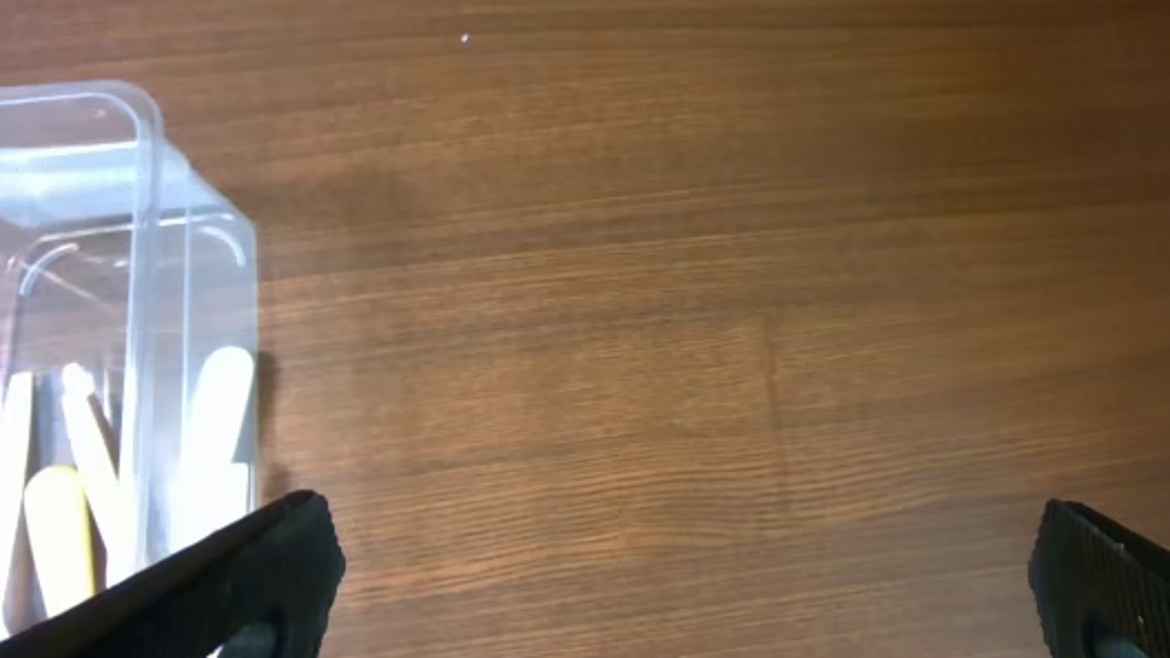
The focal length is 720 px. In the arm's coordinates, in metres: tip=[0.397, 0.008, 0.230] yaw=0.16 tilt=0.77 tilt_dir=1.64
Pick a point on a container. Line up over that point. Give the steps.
Container: at (72, 295)
Going straight down, the gripper lands at: (633, 524)
Error right in the picture ≈ -0.266 m
Error up in the picture ≈ 0.097 m
Picture right, in the arm's axes = (cos(yaw), sin(yaw)) = (cos(0.16), sin(0.16)) = (0.987, 0.159)
Picture up, in the arm's axes = (-sin(yaw), cos(yaw)) = (-0.159, 0.987)
Move = error right * picture right + error up * picture up = -0.266 * (0.987, 0.159) + 0.097 * (-0.159, 0.987) = (-0.278, 0.053) m
Target = tip + move = (0.397, 0.008) + (-0.278, 0.053) = (0.119, 0.061) m
Distance to move = sqrt((-0.278)^2 + 0.053^2) = 0.283 m
Lined up before the move (within 0.02 m)? 0.283 >= 0.02, so no
